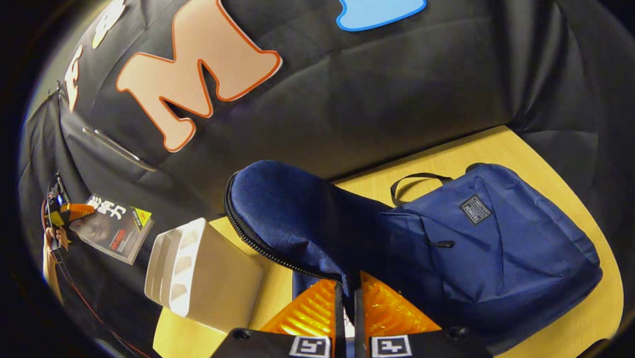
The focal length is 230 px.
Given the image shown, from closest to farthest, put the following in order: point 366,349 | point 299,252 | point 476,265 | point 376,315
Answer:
point 366,349, point 376,315, point 299,252, point 476,265

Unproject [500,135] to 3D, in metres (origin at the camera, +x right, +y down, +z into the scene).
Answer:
(0.401, -0.116, 0.366)

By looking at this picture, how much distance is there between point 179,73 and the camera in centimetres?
37.7

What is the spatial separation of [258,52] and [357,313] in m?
0.444

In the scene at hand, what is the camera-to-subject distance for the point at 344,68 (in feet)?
1.143

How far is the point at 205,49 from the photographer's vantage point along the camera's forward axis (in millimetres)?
346

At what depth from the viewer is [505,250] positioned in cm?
19.1

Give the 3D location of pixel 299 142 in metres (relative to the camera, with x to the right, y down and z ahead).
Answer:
(-0.040, -0.089, 0.473)

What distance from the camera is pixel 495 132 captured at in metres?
0.380

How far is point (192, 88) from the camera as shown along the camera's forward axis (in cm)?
40.4

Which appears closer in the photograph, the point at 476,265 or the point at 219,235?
the point at 476,265

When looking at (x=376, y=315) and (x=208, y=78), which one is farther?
(x=208, y=78)

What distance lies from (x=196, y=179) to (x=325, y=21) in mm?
561

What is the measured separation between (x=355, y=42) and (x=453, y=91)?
21.7 cm

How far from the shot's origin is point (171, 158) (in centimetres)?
54.5

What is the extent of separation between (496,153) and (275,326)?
480 millimetres

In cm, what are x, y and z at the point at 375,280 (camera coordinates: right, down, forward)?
(3.4, 7.1, 12.2)

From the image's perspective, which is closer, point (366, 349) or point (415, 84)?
point (366, 349)

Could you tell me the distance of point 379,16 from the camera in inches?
10.64

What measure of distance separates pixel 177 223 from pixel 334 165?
25.99 inches

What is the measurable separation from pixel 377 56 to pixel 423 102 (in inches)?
5.39

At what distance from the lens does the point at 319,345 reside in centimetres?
6.2

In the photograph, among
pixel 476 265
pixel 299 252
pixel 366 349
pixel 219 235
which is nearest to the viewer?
pixel 366 349
